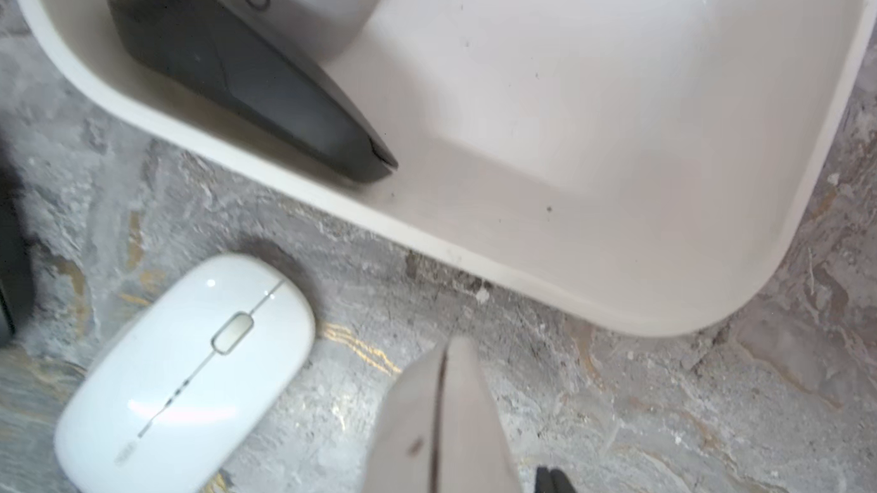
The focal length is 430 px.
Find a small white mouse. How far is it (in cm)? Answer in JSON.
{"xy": [192, 372], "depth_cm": 16.1}
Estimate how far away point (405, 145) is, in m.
0.192
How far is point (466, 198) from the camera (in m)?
0.195
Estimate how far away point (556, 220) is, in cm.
19.9
